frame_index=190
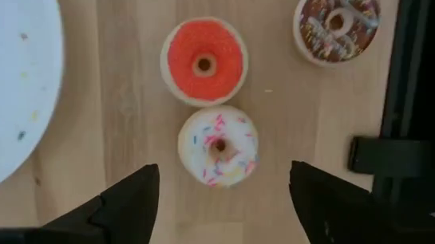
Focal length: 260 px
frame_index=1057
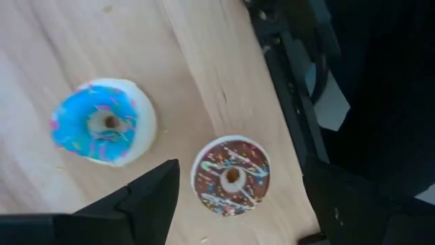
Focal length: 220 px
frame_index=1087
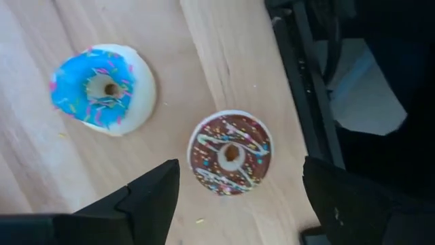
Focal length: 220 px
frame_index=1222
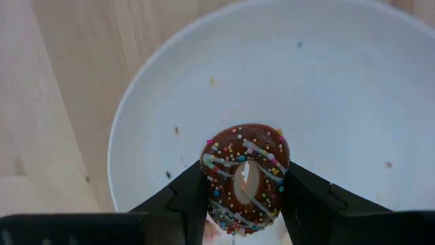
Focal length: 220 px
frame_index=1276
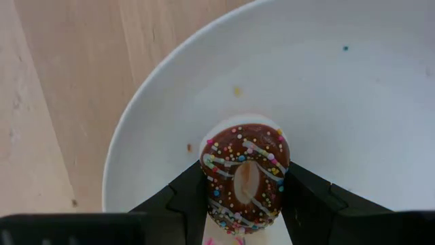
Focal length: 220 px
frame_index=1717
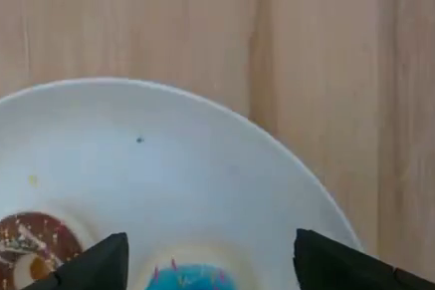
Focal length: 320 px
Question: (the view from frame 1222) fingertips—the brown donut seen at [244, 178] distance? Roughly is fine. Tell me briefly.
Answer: 24mm, roughly.

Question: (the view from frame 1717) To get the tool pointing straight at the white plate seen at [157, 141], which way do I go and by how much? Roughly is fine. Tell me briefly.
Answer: About 18mm left and 28mm up.

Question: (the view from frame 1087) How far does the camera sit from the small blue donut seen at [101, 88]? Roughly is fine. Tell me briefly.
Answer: Around 124mm.

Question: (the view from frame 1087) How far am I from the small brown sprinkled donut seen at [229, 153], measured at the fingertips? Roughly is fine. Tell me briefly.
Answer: Looks like 11mm.

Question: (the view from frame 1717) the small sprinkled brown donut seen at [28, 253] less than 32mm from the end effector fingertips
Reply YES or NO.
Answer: NO

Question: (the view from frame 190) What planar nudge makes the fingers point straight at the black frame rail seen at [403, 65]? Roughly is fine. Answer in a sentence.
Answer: Move 122mm right and 34mm up.

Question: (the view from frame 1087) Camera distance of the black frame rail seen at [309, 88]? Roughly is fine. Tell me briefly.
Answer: Roughly 130mm from the viewpoint.

